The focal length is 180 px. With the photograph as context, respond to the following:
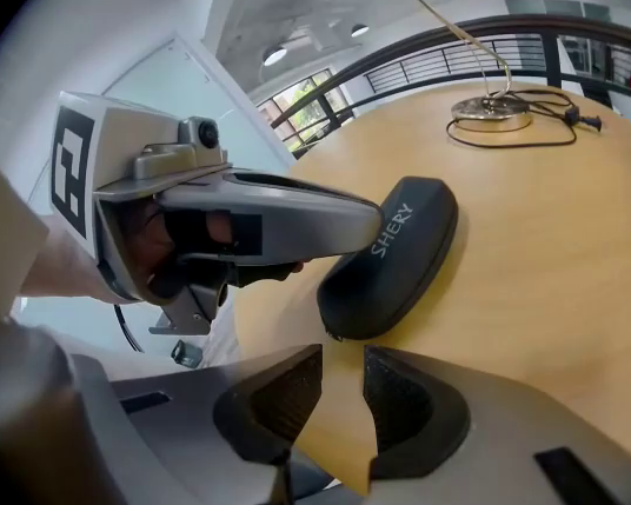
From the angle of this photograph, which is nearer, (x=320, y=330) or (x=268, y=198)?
(x=268, y=198)

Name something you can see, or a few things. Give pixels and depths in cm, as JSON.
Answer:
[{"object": "case", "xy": [391, 259], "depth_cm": 10.5}]

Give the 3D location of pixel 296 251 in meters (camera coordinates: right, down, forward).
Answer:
(-0.011, -0.001, 0.097)

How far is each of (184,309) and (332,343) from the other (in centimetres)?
12.6

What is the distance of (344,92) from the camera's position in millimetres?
3944

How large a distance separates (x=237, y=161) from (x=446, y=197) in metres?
1.89

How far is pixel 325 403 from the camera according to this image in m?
0.12

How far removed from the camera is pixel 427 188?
0.392 feet

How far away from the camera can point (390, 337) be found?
12.3 centimetres

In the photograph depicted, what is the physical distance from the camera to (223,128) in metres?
1.41

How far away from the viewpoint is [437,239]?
105mm

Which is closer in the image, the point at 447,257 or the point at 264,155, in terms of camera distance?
the point at 447,257

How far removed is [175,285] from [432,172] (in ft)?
0.98

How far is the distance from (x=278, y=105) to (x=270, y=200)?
568.8 centimetres

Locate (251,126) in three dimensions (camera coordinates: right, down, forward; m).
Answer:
(-0.640, -1.201, 1.500)

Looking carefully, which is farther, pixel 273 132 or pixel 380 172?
pixel 273 132

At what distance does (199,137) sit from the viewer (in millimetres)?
110

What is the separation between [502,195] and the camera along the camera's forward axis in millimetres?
120
